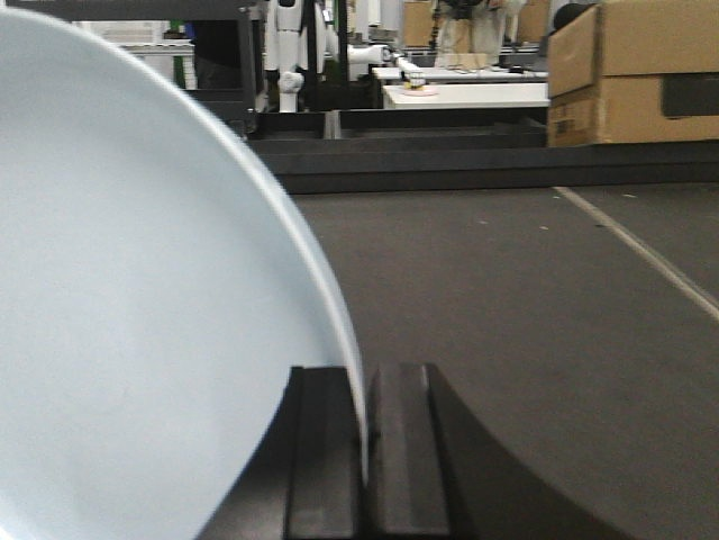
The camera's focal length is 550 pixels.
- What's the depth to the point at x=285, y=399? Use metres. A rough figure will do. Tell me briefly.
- The distance between the lens and the point at x=285, y=399 is 0.10 metres.
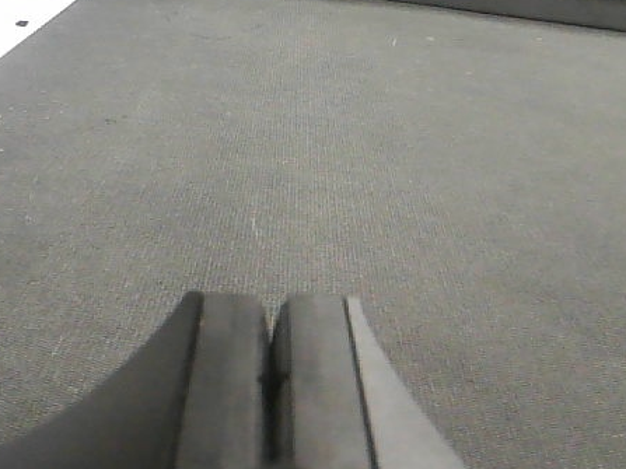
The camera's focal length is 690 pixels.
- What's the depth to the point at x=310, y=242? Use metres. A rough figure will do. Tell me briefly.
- The distance between the lens and the point at x=310, y=242 is 0.39 metres.
